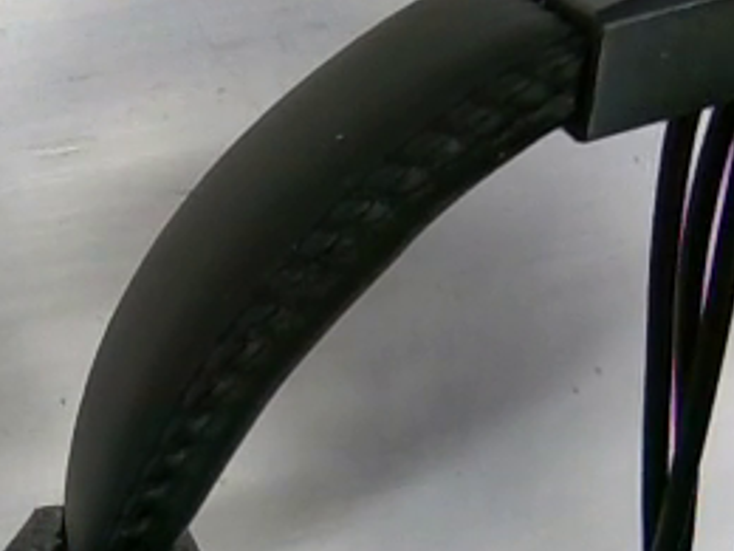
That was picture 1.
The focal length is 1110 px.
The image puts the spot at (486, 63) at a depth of 0.098 m.
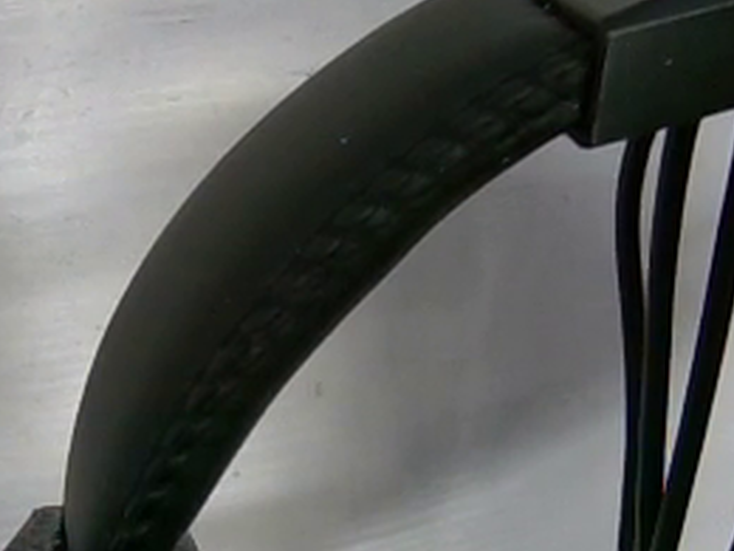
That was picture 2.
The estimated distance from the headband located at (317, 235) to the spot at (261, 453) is 0.133 m.
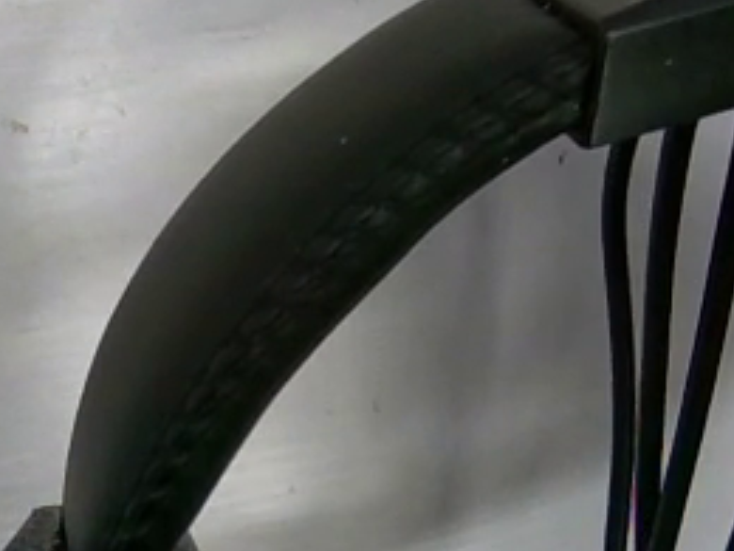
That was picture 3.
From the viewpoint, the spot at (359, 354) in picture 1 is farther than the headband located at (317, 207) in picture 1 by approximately 0.139 m.
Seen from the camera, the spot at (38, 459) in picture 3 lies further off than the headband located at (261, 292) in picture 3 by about 0.096 m.
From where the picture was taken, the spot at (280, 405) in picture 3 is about 0.210 m away.
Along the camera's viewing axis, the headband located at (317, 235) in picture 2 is 0.097 m out.
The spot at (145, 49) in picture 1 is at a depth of 0.191 m.
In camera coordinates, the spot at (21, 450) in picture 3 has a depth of 0.191 m.
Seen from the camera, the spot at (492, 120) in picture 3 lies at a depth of 0.098 m.
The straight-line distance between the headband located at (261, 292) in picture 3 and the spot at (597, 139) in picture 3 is 0.031 m.
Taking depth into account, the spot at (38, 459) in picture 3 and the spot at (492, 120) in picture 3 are 0.127 m apart.
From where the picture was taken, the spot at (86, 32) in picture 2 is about 0.174 m away.
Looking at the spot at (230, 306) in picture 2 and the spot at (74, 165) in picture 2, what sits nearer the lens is the spot at (230, 306) in picture 2.
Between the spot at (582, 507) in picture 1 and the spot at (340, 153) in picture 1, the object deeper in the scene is the spot at (582, 507) in picture 1.
